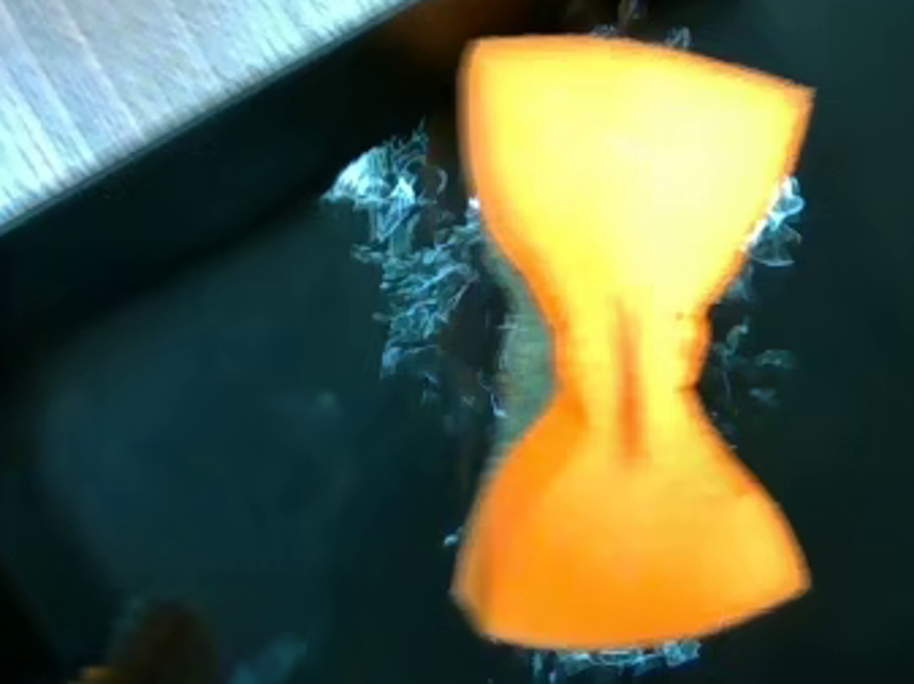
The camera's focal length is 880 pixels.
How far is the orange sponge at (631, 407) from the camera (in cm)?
13.1
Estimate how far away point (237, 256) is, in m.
0.16
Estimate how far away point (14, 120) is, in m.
0.16
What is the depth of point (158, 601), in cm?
16.1
